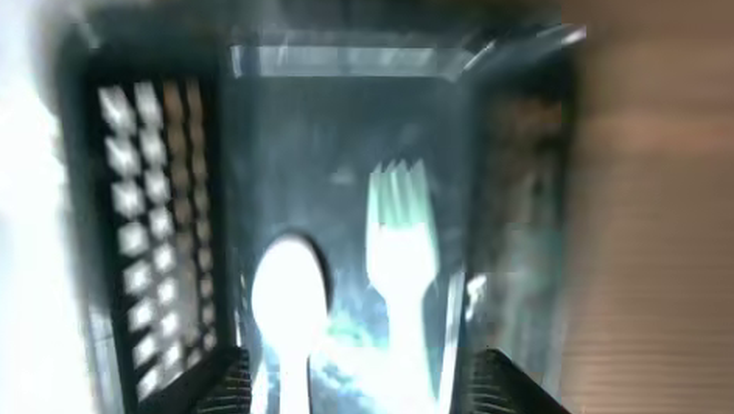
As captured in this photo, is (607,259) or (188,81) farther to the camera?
(607,259)

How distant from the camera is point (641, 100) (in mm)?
204

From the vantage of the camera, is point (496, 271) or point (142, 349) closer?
point (142, 349)

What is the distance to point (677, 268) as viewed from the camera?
0.729 feet

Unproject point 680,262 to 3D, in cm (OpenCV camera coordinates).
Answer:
(13.6, 2.4, 22.1)

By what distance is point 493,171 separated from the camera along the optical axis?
0.215 m

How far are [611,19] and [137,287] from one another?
7.82 inches

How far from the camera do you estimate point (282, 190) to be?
0.219 metres

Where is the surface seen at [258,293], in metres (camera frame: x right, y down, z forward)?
(-0.049, 0.039, 0.226)

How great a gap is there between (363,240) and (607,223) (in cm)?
10.6

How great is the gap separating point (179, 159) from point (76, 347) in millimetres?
137

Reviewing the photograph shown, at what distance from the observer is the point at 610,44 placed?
199 mm

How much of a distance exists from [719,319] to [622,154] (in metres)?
0.090

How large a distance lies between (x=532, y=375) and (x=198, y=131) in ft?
0.612

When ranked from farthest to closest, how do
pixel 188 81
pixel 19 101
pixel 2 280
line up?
pixel 2 280
pixel 19 101
pixel 188 81

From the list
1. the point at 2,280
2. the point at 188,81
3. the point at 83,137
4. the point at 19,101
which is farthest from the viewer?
the point at 2,280

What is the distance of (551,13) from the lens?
0.647 ft

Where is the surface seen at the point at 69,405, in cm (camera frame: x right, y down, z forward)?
(-15.6, 10.4, 26.0)

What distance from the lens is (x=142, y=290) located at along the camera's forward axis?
6.34 inches

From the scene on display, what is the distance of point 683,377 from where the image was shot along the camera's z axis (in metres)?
0.236

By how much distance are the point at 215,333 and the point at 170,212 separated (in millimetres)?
69

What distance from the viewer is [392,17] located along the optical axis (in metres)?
0.201
